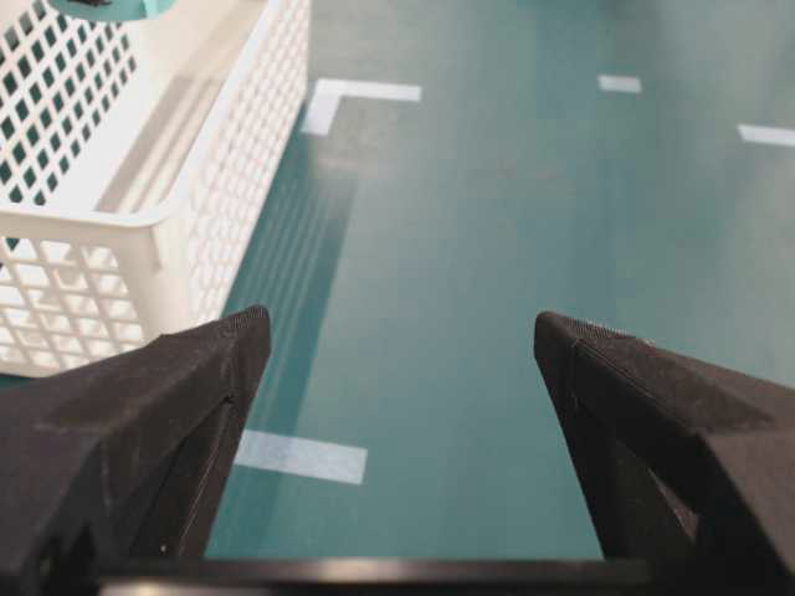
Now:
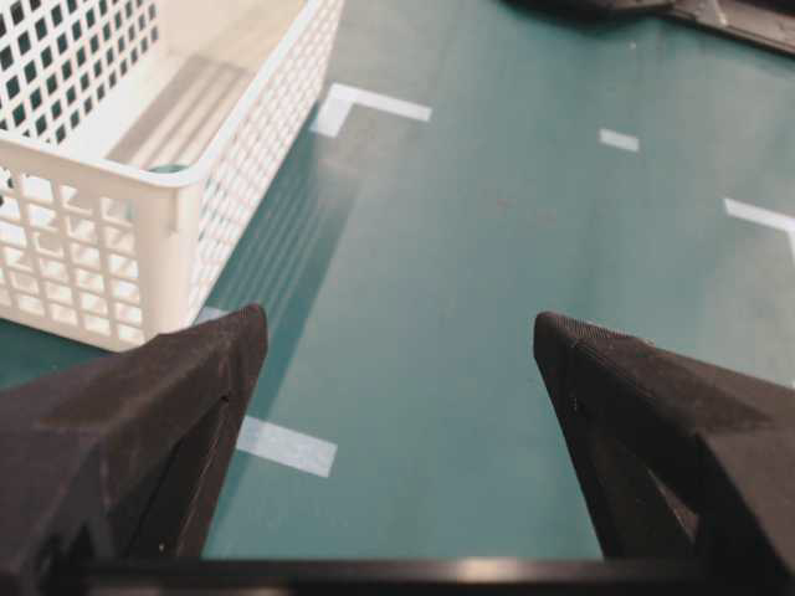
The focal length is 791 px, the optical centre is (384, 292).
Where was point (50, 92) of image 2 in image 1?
[33, 144]
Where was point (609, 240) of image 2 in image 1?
[621, 191]
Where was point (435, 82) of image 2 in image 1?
[422, 59]
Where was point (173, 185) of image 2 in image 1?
[146, 224]
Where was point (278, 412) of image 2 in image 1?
[303, 423]
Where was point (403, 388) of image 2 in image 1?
[426, 380]
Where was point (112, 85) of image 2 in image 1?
[97, 123]
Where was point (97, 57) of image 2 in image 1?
[75, 99]
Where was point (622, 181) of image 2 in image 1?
[628, 127]
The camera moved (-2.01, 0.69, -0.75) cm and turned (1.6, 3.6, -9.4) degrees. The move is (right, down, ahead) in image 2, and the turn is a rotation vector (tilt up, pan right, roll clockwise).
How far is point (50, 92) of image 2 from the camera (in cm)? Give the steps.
In image 1: (33, 144)
Lens distortion: small
Corrected for the turn = (33, 144) rotated by (-1.6, -3.6, 9.4) degrees = (2, 102)
Disparity in x = 2 − 50 = -48 px
Pixels from centre = 2 − 384 = -382 px
Depth = (focal length × move right − pixels from centre × move ahead) / disparity = (791 × (-2.01) − (-382) × (-0.75)) / (-48) = (-1589.91 − 286.5) / (-48) = -1876.41 / (-48) = 39.1 cm
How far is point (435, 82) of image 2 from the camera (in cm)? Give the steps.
In image 1: (422, 59)
Lens distortion: small
Corrected for the turn = (422, 59) rotated by (-1.6, -3.6, 9.4) degrees = (408, 88)
Disparity in x = 408 − 435 = -27 px
Pixels from centre = 408 − 384 = 24 px
Depth = (focal length × move right − pixels from centre × move ahead) / disparity = (791 × (-2.01) − 24 × (-0.75)) / (-27) = (-1589.91 − (-18)) / (-27) = -1571.91 / (-27) = 58.2 cm
